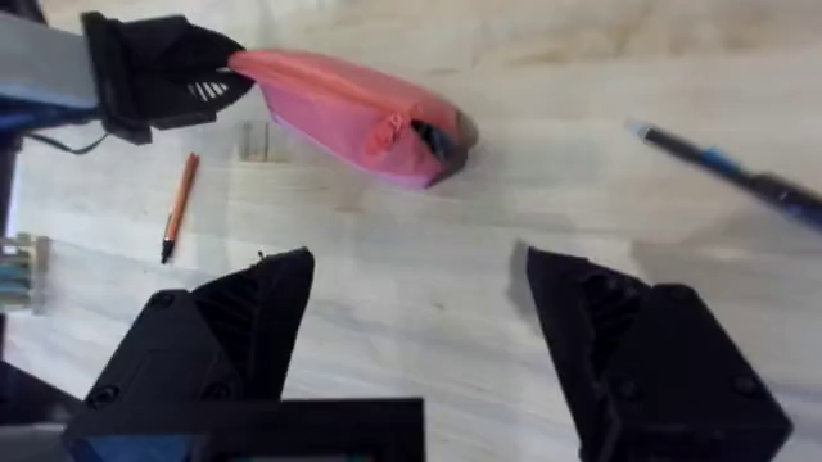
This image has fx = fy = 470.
Prompt: Estimate the bag at (352,116)'s real width, not how big it looks in the image. In centimetres, please. No need to be exact. Number only.
Response: 8

Prompt: Length of the bag at (352,116) (longest side), in centimetres? No need to be exact. Number only.
Response: 23

Prompt: how far away is the orange pen at (177,204) from the bag at (352,116)
In centimetres, please. No need to be exact. Number only.
Response: 33

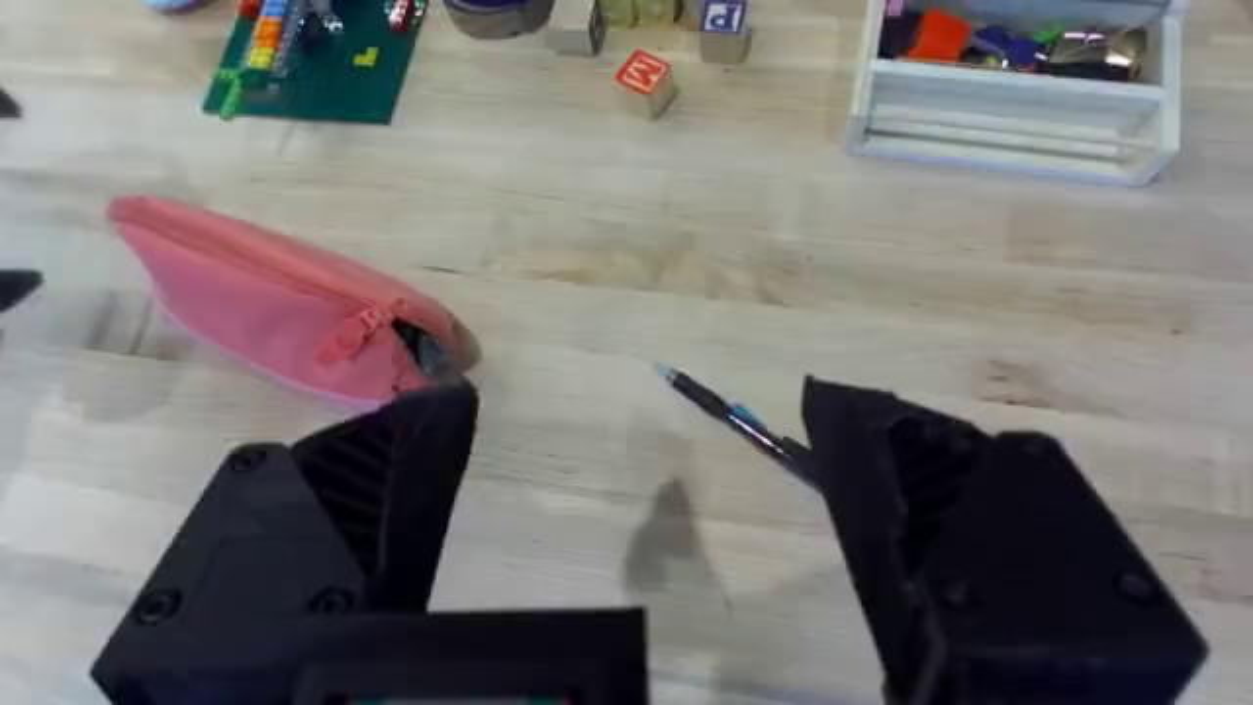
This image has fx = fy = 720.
Prompt: Estimate the toy block at (641,73)'s real width, not how big it looks in the image. In centimetres, please. No need to be exact. Number only.
Response: 4

